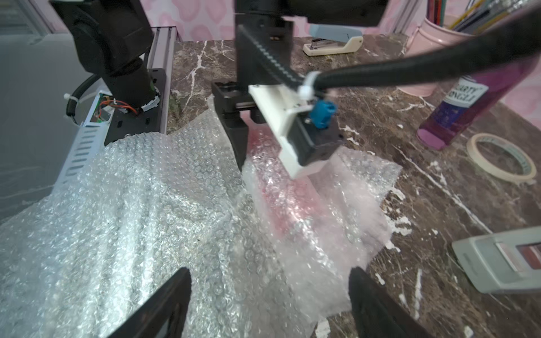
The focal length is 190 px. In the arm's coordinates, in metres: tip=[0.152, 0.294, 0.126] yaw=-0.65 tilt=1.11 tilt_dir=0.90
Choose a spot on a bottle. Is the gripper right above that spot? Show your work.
Bottle: pixel (479, 89)
Spot straight below the gripper: (264, 300)
Gap right in the picture ≈ 0.274 m
Gap up in the picture ≈ 0.211 m
Picture right, in the arm's axes = (cos(yaw), sin(yaw)) = (cos(-0.65), sin(-0.65)) = (0.796, -0.605)
Picture up, in the arm's axes = (-sin(yaw), cos(yaw)) = (0.605, 0.796)
Move = gap right × picture right + gap up × picture up = 0.274 × (0.796, -0.605) + 0.211 × (0.605, 0.796) = (0.346, 0.002) m
Goal = tip + move = (0.152, 0.294) + (0.346, 0.002) = (0.498, 0.296) m
Length of the move = √(0.346² + 0.002²) = 0.346 m
Lined up (within 0.02 m)? 0.346 ≥ 0.02, so no
